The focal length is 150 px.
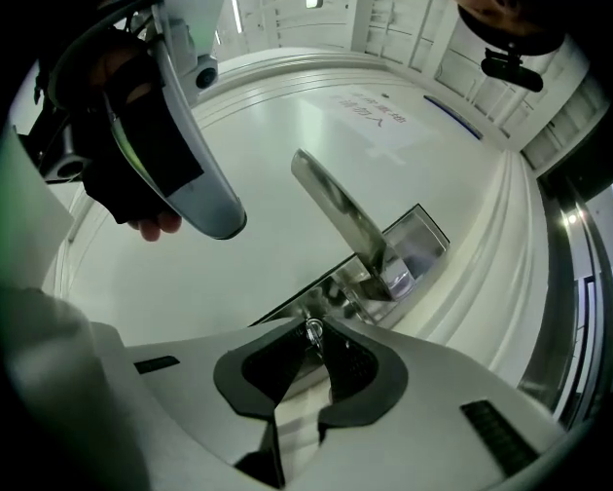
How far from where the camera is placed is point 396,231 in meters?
0.152

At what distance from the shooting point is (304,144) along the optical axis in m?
0.207

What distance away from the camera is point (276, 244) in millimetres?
157

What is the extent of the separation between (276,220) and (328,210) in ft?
0.268

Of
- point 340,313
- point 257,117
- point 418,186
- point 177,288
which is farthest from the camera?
point 257,117

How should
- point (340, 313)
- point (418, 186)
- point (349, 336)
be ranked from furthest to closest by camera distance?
point (418, 186)
point (340, 313)
point (349, 336)

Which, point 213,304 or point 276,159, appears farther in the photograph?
point 276,159

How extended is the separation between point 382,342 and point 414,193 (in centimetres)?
20.3

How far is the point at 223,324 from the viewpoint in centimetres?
13.1

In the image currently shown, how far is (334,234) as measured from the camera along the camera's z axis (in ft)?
0.520

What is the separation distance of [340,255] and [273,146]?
199 millimetres

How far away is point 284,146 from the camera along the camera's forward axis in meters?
0.207

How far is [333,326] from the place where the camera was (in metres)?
0.091

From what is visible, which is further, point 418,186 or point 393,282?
point 418,186

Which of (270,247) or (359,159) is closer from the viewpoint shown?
(270,247)

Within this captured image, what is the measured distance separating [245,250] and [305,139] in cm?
19.8

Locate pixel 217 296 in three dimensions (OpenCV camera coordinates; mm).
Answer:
(-97, 55, 141)

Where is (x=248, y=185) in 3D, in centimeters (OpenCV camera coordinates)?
(-7.9, -8.1, 18.4)

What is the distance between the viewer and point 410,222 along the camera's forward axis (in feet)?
0.509

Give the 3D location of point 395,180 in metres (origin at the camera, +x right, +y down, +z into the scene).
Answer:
(0.127, -0.093, 0.182)

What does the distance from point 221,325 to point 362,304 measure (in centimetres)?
14.4

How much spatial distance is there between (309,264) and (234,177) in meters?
0.164

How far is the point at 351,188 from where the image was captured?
17.8 centimetres
